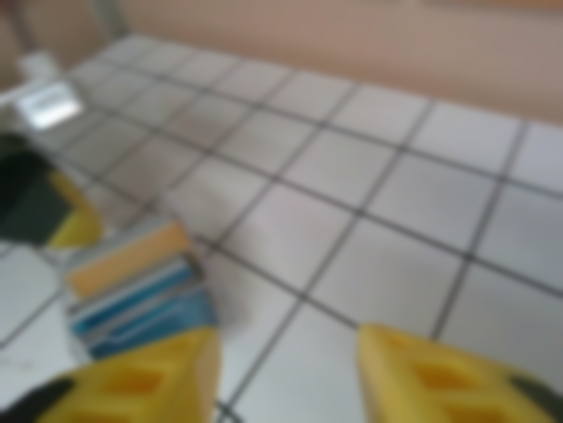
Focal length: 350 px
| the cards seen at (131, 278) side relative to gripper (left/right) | left |
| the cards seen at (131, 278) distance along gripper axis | 13.4 centimetres |
